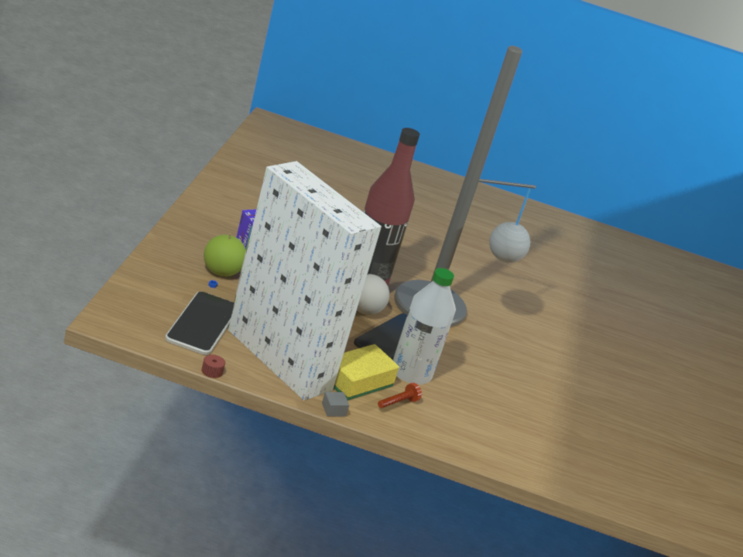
**Question:** In this picture, how far from the camera is the ball near x=509, y=242?
(a) 3.3 meters
(b) 2.0 meters
**Answer:** b

**Question:** What's the depth to the gear near x=213, y=366?
(a) 1.0 meters
(b) 1.8 meters
(c) 0.3 meters
(d) 0.6 meters
**Answer:** b

**Question:** camera to the bottle near x=392, y=205 distance pls
(a) 0.6 meters
(b) 1.1 meters
(c) 2.0 meters
(d) 0.3 meters
**Answer:** c

**Question:** Is the camera closer to the bolt near x=409, y=394 than to the spot at x=640, y=102?
(a) Yes
(b) No
**Answer:** a

